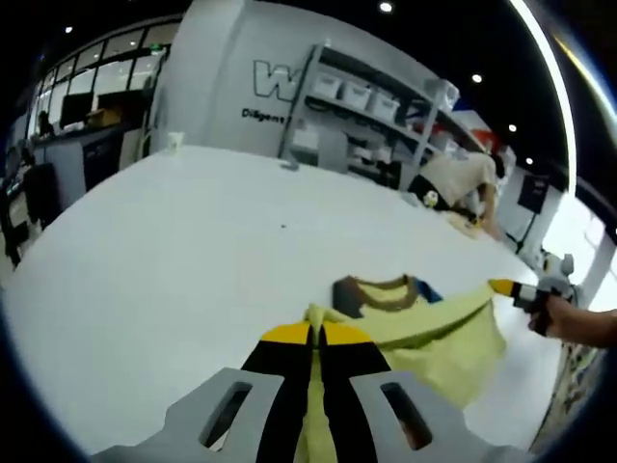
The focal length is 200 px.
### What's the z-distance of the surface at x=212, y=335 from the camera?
16cm from the camera.

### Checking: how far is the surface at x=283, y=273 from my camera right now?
I'd say 27cm.

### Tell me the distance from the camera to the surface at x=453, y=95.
179cm, roughly.

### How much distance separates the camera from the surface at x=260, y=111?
Somewhere near 211cm.

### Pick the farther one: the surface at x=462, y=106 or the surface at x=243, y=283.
I think the surface at x=462, y=106.

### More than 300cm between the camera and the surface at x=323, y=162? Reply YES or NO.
NO

